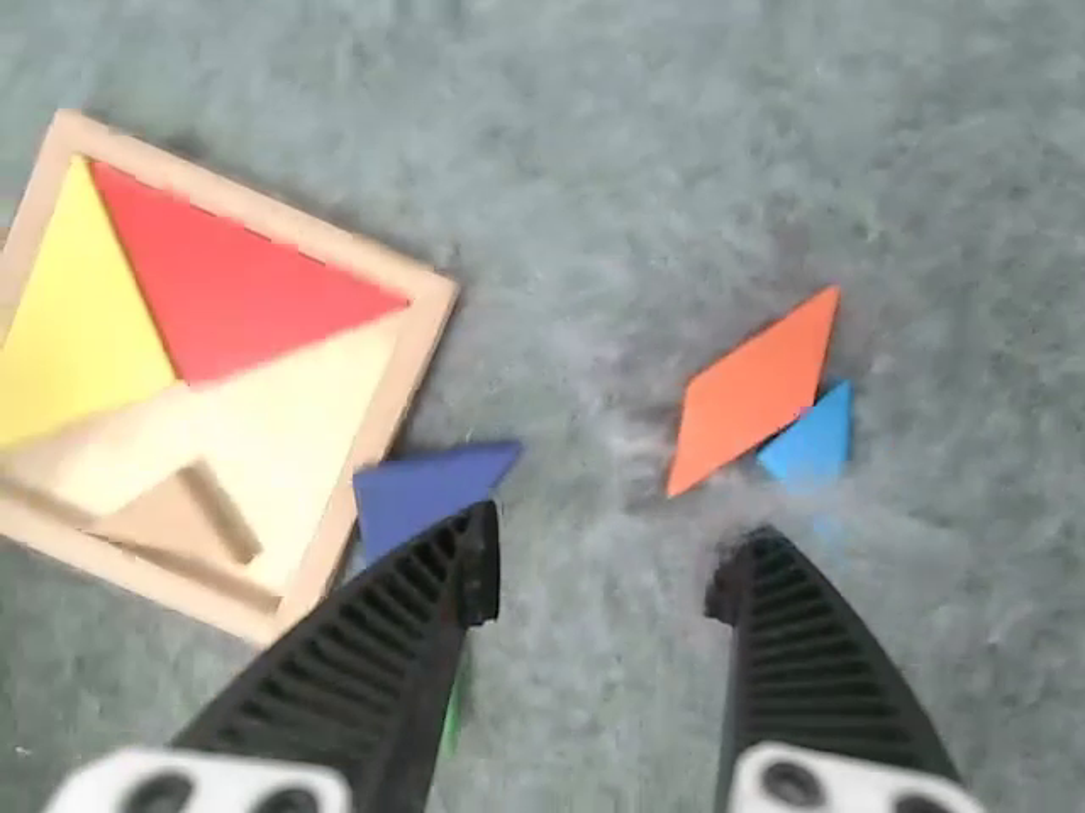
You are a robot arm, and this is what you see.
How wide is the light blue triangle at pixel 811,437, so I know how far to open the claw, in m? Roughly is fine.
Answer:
I'd put it at 0.02 metres.
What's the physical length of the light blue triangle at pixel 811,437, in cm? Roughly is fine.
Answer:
Around 3 centimetres long.
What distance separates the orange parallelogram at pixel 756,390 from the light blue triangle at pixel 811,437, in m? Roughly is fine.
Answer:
0.02 metres
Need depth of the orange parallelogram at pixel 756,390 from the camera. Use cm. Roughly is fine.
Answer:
It's roughly 22 centimetres from the lens.
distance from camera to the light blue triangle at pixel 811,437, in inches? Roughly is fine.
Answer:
9 inches.
